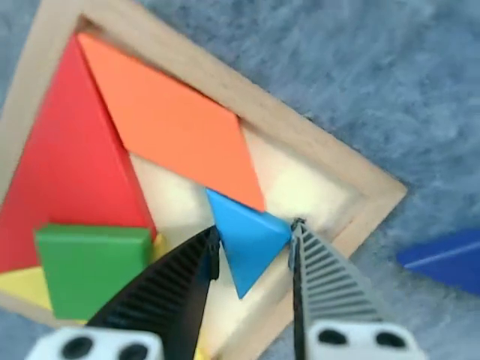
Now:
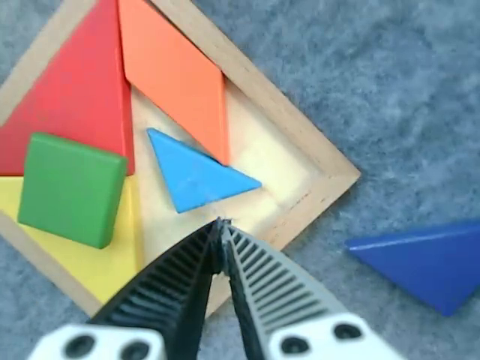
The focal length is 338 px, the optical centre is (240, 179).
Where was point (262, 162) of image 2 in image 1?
[298, 197]
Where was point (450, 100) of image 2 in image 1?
out of view
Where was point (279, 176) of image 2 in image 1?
[318, 208]
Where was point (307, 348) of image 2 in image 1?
on the gripper
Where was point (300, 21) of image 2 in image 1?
[320, 30]
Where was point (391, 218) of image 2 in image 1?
[442, 222]
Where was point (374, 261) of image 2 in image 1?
[430, 274]
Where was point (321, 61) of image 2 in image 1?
[352, 76]
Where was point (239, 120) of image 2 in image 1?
[263, 160]
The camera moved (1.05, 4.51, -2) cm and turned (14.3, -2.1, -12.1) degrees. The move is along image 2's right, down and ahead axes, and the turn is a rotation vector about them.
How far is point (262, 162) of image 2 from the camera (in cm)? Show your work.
Match in image 1: (298, 197)
Lens distortion: small
Corrected for the turn = (298, 197) rotated by (-14.3, 2.1, 12.1) degrees = (299, 299)
Shift in y = 299 - 162 = 137 px
Pixels from centre = 299 - 179 = 120 px
Depth = (focal length * move down - pixels from centre * move ahead) / shift = (338 * 4.51 - 120 * (-2)) / 137 = (1524.38 - (-240)) / 137 = 1764.38 / 137 = 12.9 cm
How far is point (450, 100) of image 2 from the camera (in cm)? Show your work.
Match in image 1: out of view, so can't triangulate
Depth ≈ 12.0 cm
